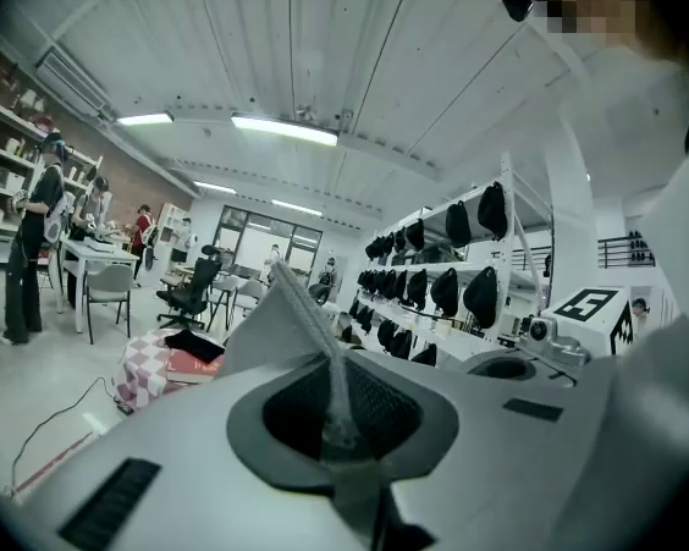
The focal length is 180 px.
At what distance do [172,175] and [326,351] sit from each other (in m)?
4.996

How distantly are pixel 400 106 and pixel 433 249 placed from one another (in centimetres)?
134.8

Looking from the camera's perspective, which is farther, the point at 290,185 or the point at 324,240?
the point at 324,240

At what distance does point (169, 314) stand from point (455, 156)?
3976 millimetres

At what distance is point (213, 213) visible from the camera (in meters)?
3.549

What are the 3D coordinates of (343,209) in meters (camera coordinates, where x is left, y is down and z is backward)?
(0.002, -1.367, -3.677)

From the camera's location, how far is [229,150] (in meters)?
2.302

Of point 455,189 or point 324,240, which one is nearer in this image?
point 455,189

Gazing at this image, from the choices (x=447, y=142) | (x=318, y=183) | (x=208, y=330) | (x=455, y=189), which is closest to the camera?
(x=447, y=142)

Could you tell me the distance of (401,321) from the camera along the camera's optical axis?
1.275 meters

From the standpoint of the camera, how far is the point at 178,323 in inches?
66.74

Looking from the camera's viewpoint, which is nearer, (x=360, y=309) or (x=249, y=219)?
(x=360, y=309)

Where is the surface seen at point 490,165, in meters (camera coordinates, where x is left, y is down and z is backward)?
(-1.674, -1.200, -1.597)

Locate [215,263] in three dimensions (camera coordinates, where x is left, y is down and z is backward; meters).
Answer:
(1.391, -0.118, -1.729)

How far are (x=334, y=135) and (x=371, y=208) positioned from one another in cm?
238.4

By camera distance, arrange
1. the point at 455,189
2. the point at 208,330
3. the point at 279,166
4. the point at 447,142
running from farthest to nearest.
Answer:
the point at 279,166
the point at 455,189
the point at 208,330
the point at 447,142

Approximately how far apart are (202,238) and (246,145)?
2.529 m

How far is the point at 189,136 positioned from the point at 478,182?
424.9 centimetres

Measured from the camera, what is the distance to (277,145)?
216.6 cm

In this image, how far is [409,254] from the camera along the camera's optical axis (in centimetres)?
180.5

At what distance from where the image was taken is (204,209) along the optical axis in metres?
3.495

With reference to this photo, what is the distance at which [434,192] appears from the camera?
2505 millimetres

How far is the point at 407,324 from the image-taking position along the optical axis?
119.4 cm
